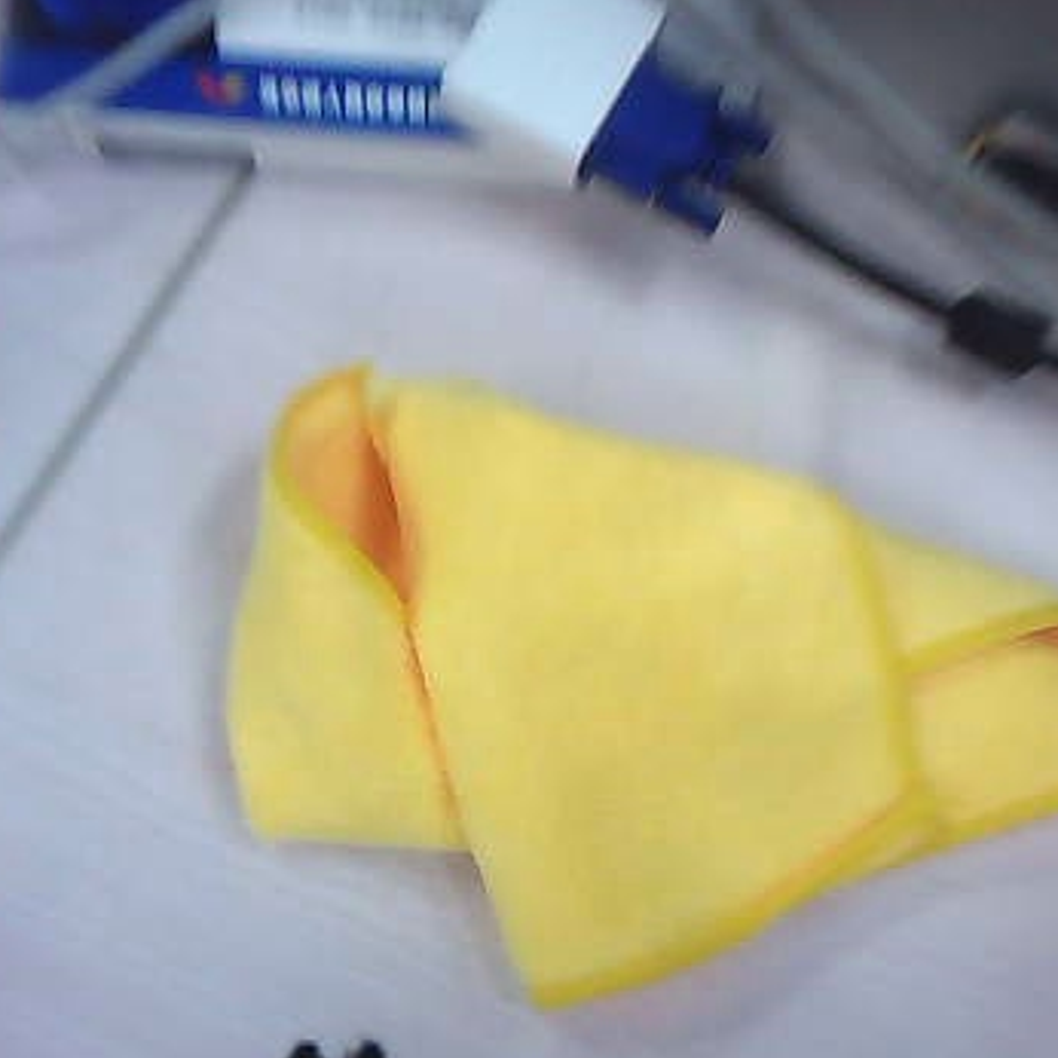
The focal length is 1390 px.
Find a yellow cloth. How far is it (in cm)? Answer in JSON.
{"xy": [646, 677], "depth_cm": 30.0}
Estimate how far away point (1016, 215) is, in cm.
35.8
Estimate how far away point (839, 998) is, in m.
0.319
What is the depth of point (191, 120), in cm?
34.7
